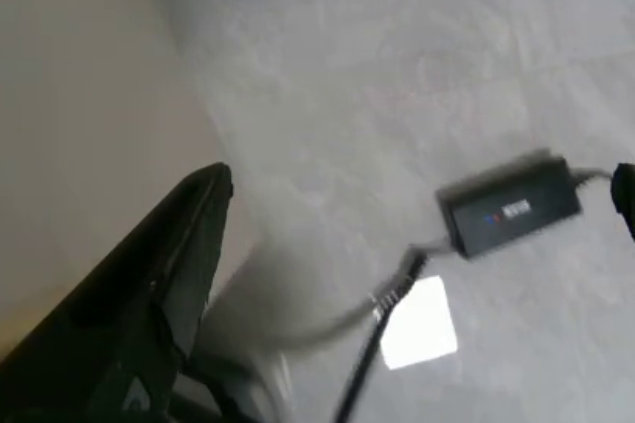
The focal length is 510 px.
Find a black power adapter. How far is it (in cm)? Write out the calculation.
Position in the image: (519, 198)
Opposite edges: (447, 227), (574, 176)
Size in pixels = sqrt((574 - 447)**2 + (227 - 176)**2) = 137 px
Physical size ~ 22.0 cm
Distance = focal length * physical size / size in pixels = 510 * 22.0 / 137 = 81.9 cm
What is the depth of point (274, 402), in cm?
79.1
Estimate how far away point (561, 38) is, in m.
0.85
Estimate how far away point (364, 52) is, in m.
0.79
